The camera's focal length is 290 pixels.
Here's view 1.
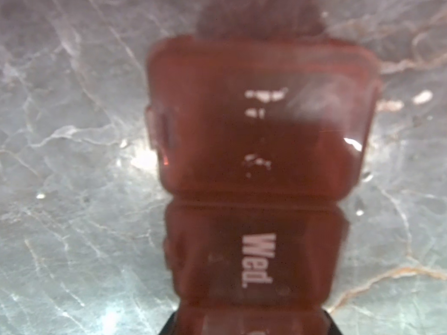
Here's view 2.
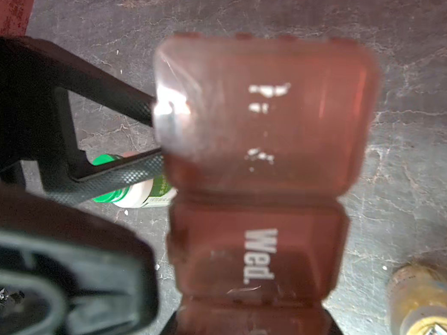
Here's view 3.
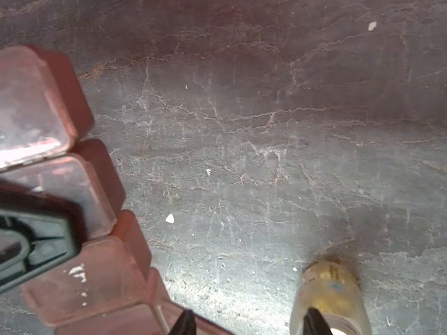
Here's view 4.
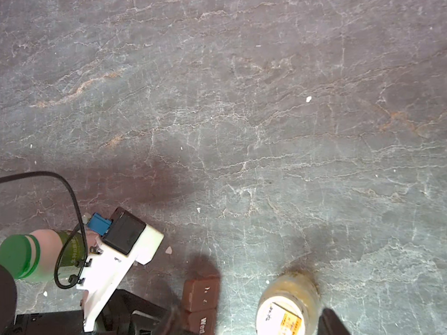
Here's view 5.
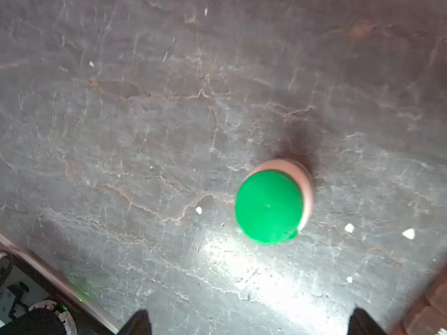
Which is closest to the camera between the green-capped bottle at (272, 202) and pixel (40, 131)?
green-capped bottle at (272, 202)

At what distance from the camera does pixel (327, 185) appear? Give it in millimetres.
254

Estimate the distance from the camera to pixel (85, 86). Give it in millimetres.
327

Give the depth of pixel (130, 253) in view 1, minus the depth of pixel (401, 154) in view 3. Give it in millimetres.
-121

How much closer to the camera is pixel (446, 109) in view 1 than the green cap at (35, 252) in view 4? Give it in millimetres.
232

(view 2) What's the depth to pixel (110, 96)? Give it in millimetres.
115

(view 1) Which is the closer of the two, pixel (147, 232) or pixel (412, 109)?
pixel (412, 109)

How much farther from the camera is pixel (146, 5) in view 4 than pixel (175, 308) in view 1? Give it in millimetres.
347

